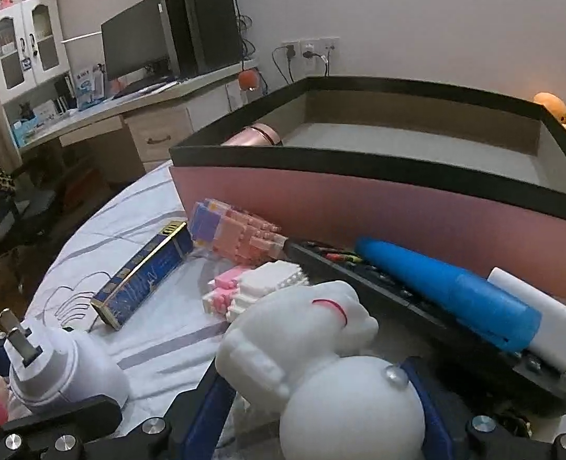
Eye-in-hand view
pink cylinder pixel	254,134
